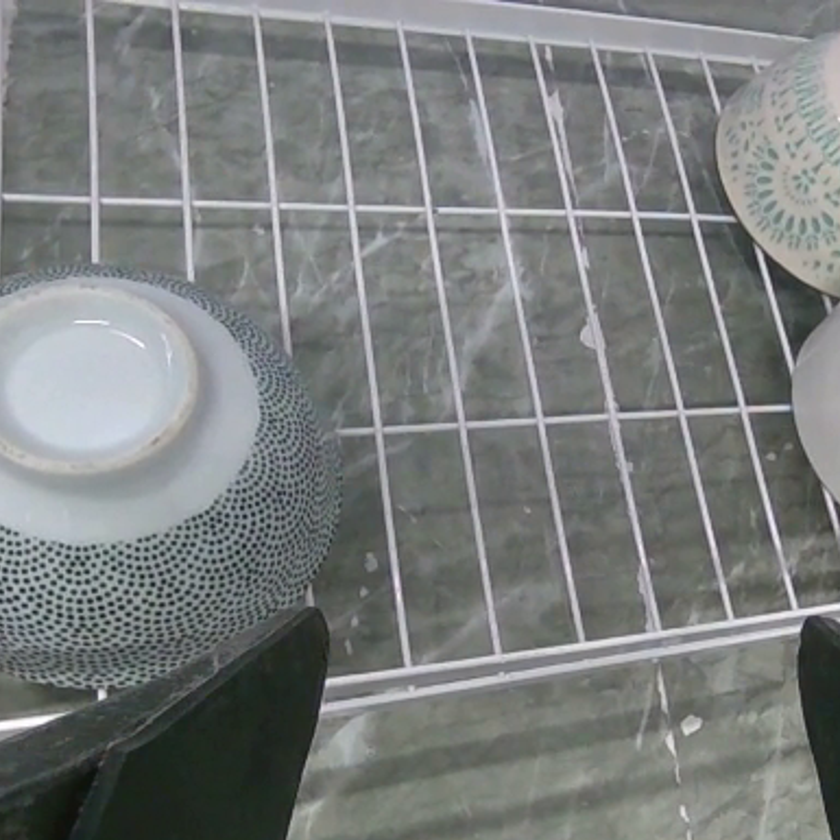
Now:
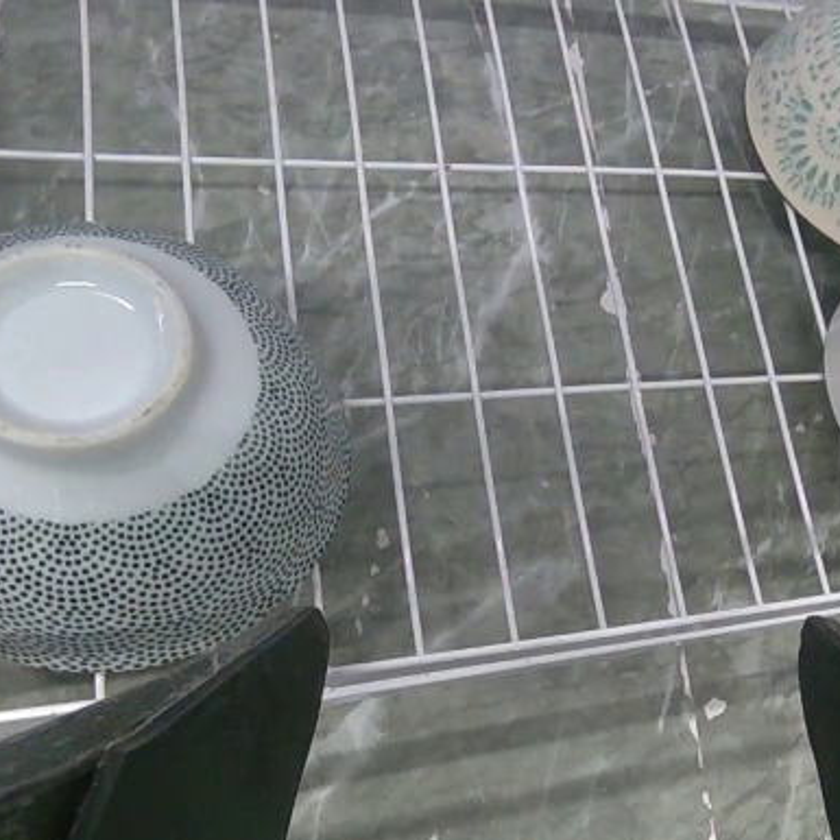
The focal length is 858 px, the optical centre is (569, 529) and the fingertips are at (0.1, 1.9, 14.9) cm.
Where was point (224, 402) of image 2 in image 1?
[226, 432]
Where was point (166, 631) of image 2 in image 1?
[168, 648]
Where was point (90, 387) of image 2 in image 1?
[102, 418]
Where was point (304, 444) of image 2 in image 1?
[300, 471]
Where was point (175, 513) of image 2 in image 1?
[179, 536]
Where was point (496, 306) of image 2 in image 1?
[480, 340]
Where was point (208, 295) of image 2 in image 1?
[212, 332]
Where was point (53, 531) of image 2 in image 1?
[65, 552]
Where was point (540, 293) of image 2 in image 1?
[522, 328]
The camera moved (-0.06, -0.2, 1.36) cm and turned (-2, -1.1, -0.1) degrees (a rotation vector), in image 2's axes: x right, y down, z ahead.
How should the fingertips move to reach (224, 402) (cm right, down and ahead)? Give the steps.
Match in image 1: (226, 432)
Lens distortion: small
Corrected for the turn = (226, 432) rotated by (2, 1.1, 0.1) degrees = (244, 402)
Parallax in x = 244 − 224 = 20 px
Pixels from centre = 244 − 569 = -325 px
Depth = (focal length × move right − pixels from centre × move ahead) / parallax = (858 × (-0.06) − (-325) × 1.36) / 20 = (-51.48 − (-442)) / 20 = 390.52 / 20 = 19.5 cm
Right of the camera = (x − centre x) × depth / focal length = (224 − 569) × 19.5 / 858 = -7.8 cm
Down from the camera = (y − centre y) × depth / focal length = (402 − 529) × 19.5 / 858 = -2.9 cm
From the fingertips = (right, down, depth) − fingertips = (-7.8, -2.9, 19.5) − (0.1, 1.9, 14.9) = (-7.9, -4.8, 4.6) cm
Between the fingers? no
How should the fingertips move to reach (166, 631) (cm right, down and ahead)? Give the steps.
Match in image 1: (168, 648)
Lens distortion: small
Corrected for the turn = (168, 648) rotated by (2, 1.1, 0.1) degrees = (189, 616)
Parallax in x = 189 − 166 = 23 px
Pixels from centre = 189 − 569 = -380 px
Depth = (focal length × move right − pixels from centre × move ahead) / parallax = (858 × (-0.06) − (-380) × 1.36) / 23 = (-51.48 − (-516.8)) / 23 = 465.32 / 23 = 20.2 cm
Right of the camera = (x − centre x) × depth / focal length = (166 − 569) × 20.2 / 858 = -9.5 cm
Down from the camera = (y − centre y) × depth / focal length = (631 − 529) × 20.2 / 858 = 2.4 cm
From the fingertips = (right, down, depth) − fingertips = (-9.5, 2.4, 20.2) − (0.1, 1.9, 14.9) = (-9.6, 0.5, 5.3) cm
Between the fingers? no
